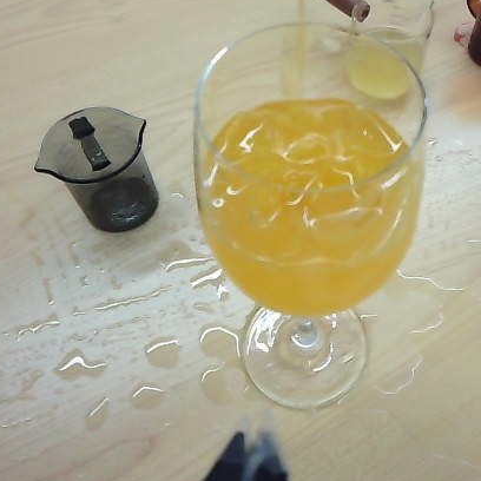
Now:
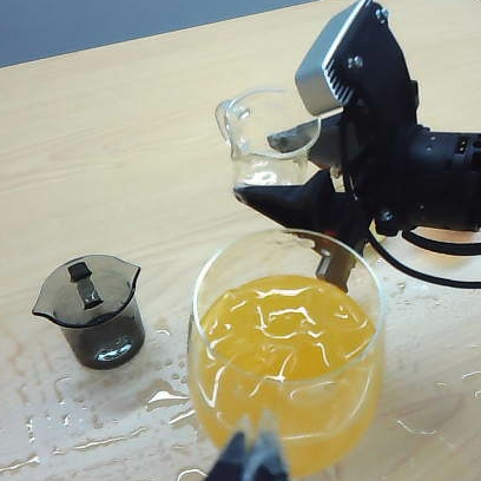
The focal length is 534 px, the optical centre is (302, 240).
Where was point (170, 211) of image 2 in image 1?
[176, 68]
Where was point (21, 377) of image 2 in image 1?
[34, 241]
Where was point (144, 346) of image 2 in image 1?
[158, 208]
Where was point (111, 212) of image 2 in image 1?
[113, 71]
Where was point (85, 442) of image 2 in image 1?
[105, 303]
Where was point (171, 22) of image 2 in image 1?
out of view
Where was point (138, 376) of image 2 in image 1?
[155, 238]
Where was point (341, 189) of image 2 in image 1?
moved
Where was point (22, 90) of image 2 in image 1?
out of view
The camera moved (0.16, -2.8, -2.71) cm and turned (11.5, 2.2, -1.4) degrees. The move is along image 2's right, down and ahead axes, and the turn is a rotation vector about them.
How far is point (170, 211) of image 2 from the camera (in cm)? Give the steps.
Match in image 1: (176, 68)
Lens distortion: small
With the camera's turn undone = (176, 68) rotated by (-11.5, -2.2, 1.4) degrees = (163, 176)
Parallax in y = 176 − 211 = -35 px
Pixels from centre = 176 − 240 = -64 px
Depth = (focal length × move down − pixels from centre × move ahead) / parallax = (534 × (-2.8) − (-64) × (-2.71)) / (-35) = (-1495.2 − 173.44) / (-35) = -1668.64 / (-35) = 47.7 cm
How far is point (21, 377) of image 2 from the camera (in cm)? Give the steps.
Match in image 1: (34, 241)
Lens distortion: small
With the camera's turn undone = (34, 241) rotated by (-11.5, -2.2, 1.4) degrees = (1, 344)
Parallax in y = 344 − 377 = -33 px
Pixels from centre = 344 − 240 = 104 px
Depth = (focal length × move down − pixels from centre × move ahead) / parallax = (534 × (-2.8) − 104 × (-2.71)) / (-33) = (-1495.2 − (-281.84)) / (-33) = -1213.36 / (-33) = 36.8 cm
